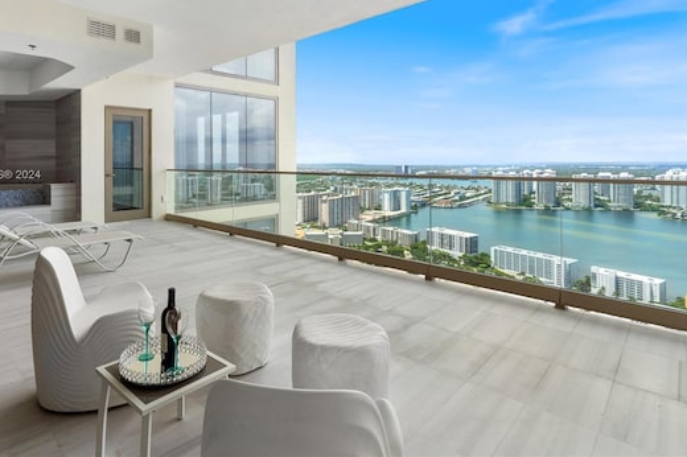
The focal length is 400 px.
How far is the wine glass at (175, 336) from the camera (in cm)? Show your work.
Edge pixels: (173, 307), (177, 372)
True size ≈ 23.6 cm
Size in the image = √((177 − 173)² + (372 − 307)²) = 65 px
Distance from the camera = focal length × true size ÷ size in the image = 400 × 23.6 ÷ 65 = 145.2 cm
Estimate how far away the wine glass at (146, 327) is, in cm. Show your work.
Edge pixels: (147, 291), (147, 361)
True size ≈ 26.2 cm
Size in the image = 361 − 291 = 70 px
Distance from the camera = focal length × true size ÷ size in the image = 400 × 26.2 ÷ 70 = 149.7 cm
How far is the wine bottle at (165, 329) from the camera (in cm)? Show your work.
Edge pixels: (170, 287), (169, 370)
True size ≈ 29.8 cm
Size in the image = √((170 − 169)² + (370 − 287)²) = 83 px
Distance from the camera = focal length × true size ÷ size in the image = 400 × 29.8 ÷ 83 = 143.6 cm
